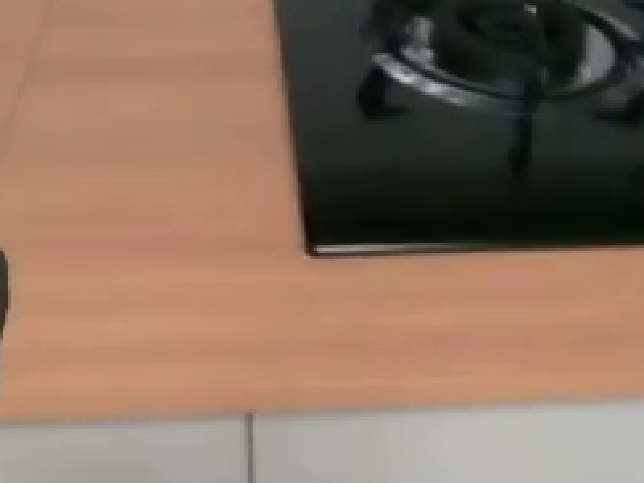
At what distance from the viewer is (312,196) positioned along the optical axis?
520 mm

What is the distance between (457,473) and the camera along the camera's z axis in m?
0.504

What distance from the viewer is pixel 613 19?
2.322 feet

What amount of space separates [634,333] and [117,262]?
28.0 centimetres

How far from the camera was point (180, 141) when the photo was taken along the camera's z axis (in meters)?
0.561

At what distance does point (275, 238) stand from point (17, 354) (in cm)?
15.7

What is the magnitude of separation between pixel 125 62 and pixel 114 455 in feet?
1.017

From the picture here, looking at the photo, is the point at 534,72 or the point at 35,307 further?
the point at 534,72

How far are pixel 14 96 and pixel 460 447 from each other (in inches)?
15.12

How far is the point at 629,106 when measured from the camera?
0.617 meters

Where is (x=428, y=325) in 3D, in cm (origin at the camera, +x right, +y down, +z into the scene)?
(5.5, 4.5, 45.1)

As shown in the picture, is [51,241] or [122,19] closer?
[51,241]

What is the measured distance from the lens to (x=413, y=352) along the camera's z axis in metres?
0.438

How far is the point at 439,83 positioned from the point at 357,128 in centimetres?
8.7

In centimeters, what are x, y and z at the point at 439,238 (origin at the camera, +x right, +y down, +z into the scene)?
(6.6, -0.1, 49.9)

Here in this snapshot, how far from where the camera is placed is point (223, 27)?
2.261ft

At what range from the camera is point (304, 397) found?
1.391ft

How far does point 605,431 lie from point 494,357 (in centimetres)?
10.1

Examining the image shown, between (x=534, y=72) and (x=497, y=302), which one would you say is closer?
(x=497, y=302)

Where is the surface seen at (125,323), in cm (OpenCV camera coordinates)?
(-10.2, 4.2, 43.6)

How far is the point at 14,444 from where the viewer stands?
1.473ft
